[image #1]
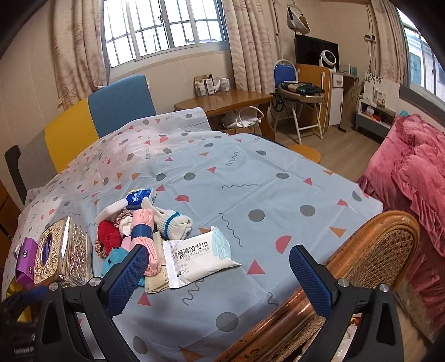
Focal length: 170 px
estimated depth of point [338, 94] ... 1341 mm
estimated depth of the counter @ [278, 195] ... 353 mm
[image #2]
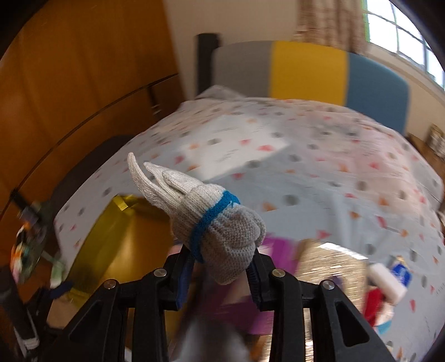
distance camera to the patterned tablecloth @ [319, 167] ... 435 mm
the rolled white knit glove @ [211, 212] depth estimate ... 90 mm
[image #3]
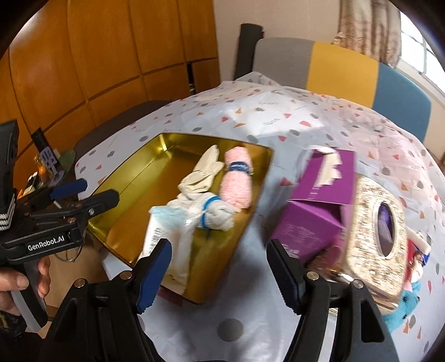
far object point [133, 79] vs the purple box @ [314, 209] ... point [133, 79]
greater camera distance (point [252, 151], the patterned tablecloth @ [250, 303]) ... point [252, 151]
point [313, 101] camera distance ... 626 mm
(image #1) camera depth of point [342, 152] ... 1328 mm
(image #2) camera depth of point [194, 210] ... 92 mm
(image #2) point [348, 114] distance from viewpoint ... 515 mm
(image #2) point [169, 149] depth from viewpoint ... 536 mm
